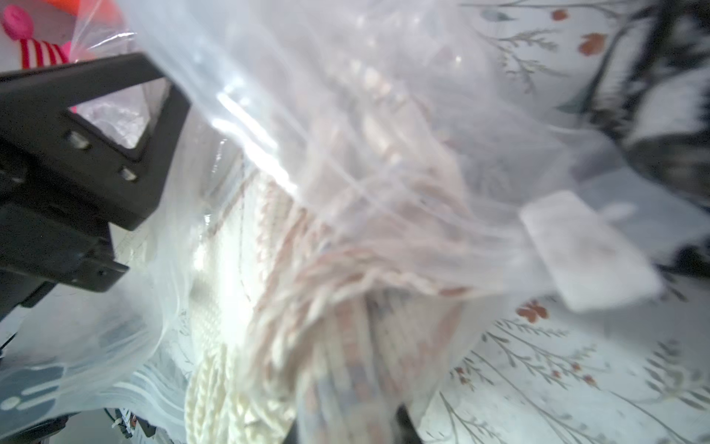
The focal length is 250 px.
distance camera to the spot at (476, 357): 16 cm
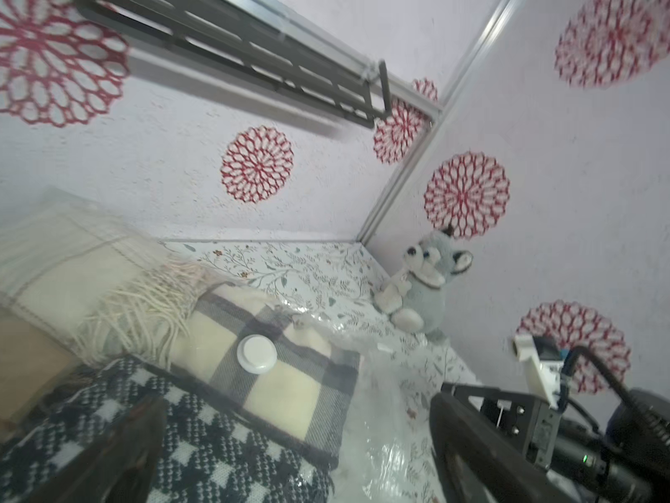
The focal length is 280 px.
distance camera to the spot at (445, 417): 9 cm
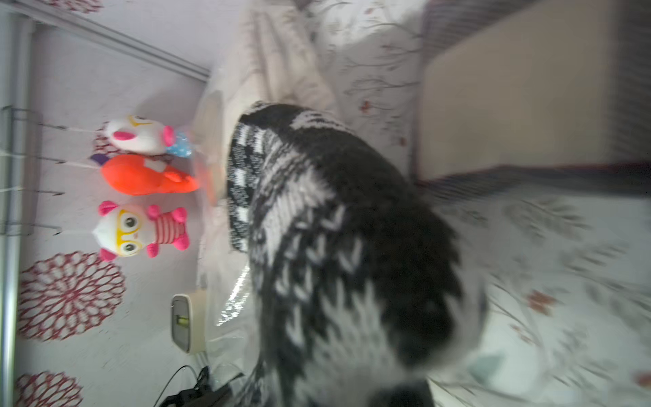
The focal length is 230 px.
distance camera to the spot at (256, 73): 32 cm
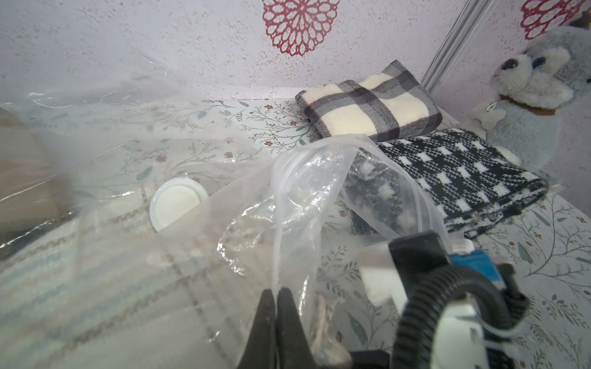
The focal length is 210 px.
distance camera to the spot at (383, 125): 37 cm
